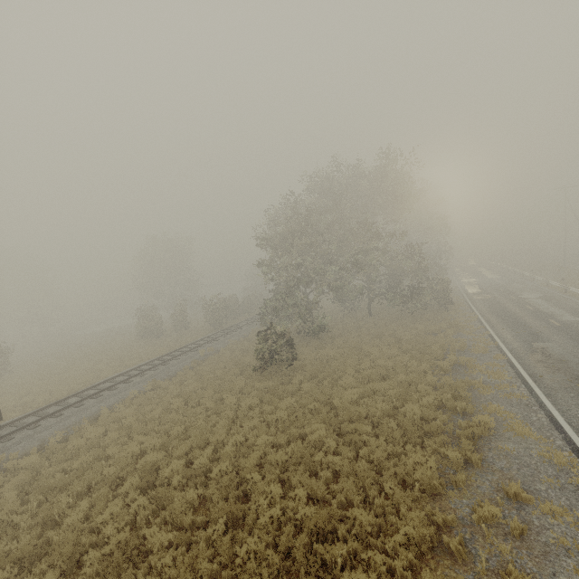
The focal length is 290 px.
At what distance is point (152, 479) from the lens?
9289mm

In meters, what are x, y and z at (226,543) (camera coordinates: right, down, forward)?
(-1.46, 5.88, 6.70)

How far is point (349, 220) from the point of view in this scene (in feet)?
79.3

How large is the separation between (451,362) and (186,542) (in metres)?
13.8

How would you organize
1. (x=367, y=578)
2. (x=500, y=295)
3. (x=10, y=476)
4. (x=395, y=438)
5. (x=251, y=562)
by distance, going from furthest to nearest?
(x=500, y=295), (x=10, y=476), (x=395, y=438), (x=251, y=562), (x=367, y=578)

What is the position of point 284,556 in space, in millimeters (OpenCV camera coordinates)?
(-115, 6197, 6711)

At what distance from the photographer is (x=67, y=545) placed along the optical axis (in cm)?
705

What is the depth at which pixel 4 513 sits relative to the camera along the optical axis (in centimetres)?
866

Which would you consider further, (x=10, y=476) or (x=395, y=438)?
(x=10, y=476)

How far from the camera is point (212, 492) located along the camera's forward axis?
8.44 metres

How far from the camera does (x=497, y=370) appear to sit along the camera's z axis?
13.6 metres

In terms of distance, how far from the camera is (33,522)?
847 cm

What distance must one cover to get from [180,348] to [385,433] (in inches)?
799

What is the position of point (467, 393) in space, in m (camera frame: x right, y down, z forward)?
(6.94, 4.08, 11.30)

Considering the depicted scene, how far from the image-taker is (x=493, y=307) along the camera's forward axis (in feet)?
82.9

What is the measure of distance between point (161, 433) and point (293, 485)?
22.7 feet

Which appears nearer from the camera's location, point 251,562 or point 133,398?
point 251,562

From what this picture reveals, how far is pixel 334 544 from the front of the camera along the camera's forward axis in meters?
6.83

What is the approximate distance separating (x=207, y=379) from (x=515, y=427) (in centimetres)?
1562

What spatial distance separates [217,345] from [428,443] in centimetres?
1985

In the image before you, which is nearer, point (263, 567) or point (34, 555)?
point (263, 567)

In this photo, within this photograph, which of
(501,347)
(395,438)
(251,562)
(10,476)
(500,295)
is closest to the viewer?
(251,562)
